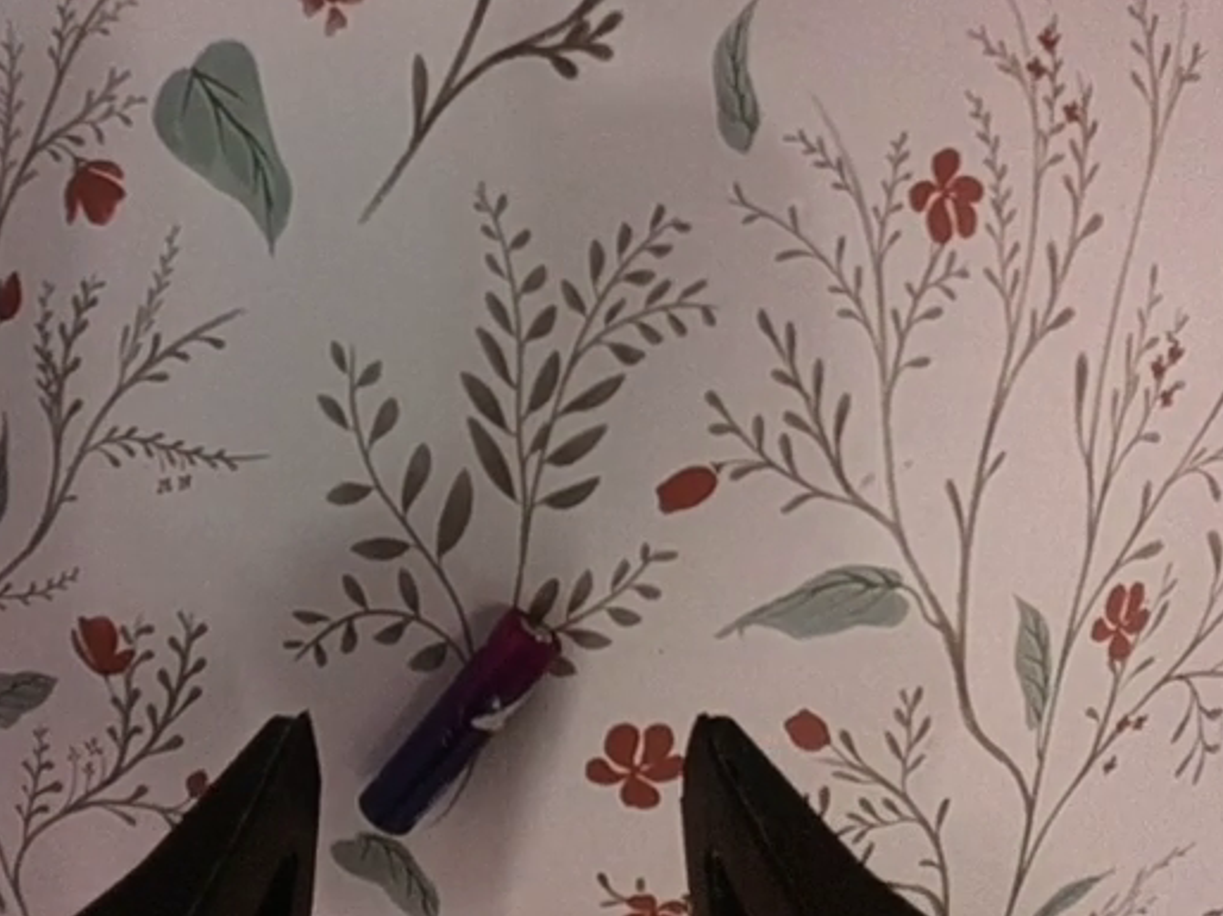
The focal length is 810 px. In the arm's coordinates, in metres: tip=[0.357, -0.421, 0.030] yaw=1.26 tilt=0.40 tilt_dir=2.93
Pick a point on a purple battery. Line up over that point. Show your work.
Purple battery: at (488, 688)
Going straight down, the gripper lands at: (507, 696)
Gap right in the image ≈ -0.003 m
Gap up in the image ≈ 0.001 m
Image right, in the arm's axes = (cos(yaw), sin(yaw)) = (cos(1.26), sin(1.26)) = (0.306, 0.952)
Image up, in the arm's axes = (-sin(yaw), cos(yaw)) = (-0.952, 0.306)
Move = gap right × image right + gap up × image up = -0.003 × (0.306, 0.952) + 0.001 × (-0.952, 0.306) = (-0.002, -0.003) m
Target = tip + move = (0.357, -0.421) + (-0.002, -0.003) = (0.355, -0.424) m
Distance to move = √((-0.002)² + (-0.003)²) = 0.004 m
Already lined up (within 0.02 m)? 0.004 < 0.02, so yes
